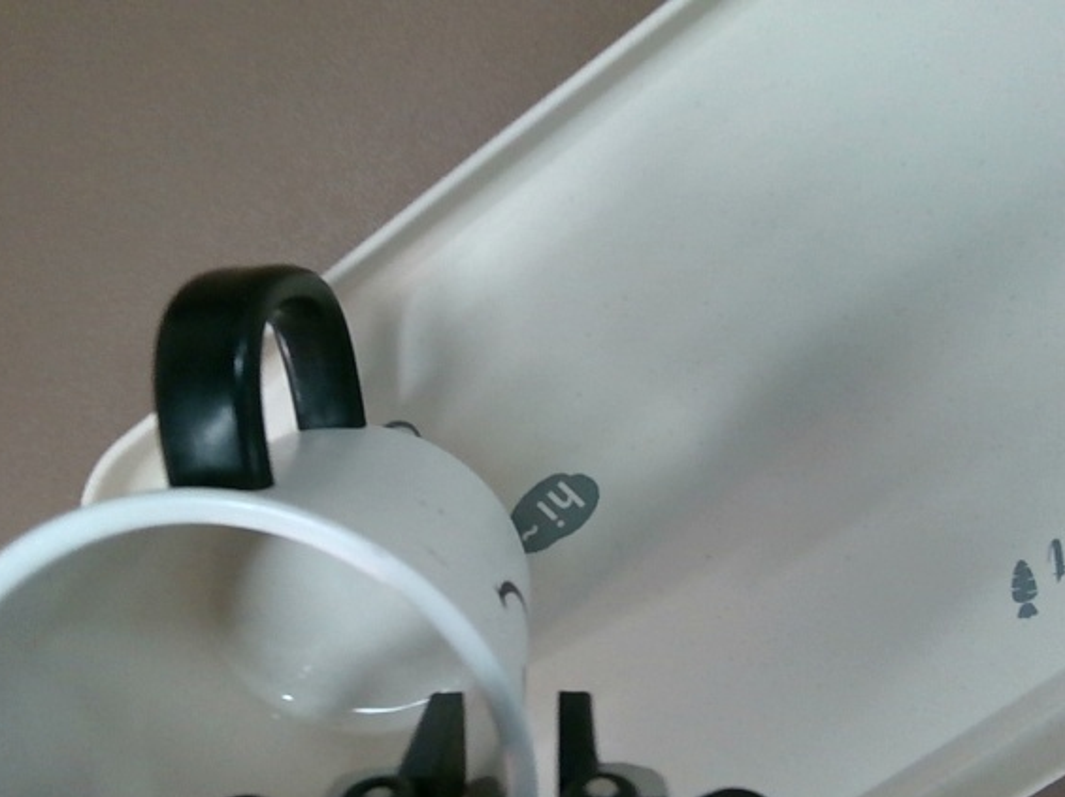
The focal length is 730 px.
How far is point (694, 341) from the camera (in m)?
0.184
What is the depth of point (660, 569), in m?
0.196
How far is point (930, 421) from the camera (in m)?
0.190
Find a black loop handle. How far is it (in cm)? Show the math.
Pixel: (253, 372)
Edges: (240, 268), (269, 485)
Apparent size = √((269 - 240)² + (485 - 268)²) = 219 px
Physical size ≈ 3.6 cm
Depth = focal length × physical size / apparent size = 730 × 3.6 / 219 = 12.0 cm
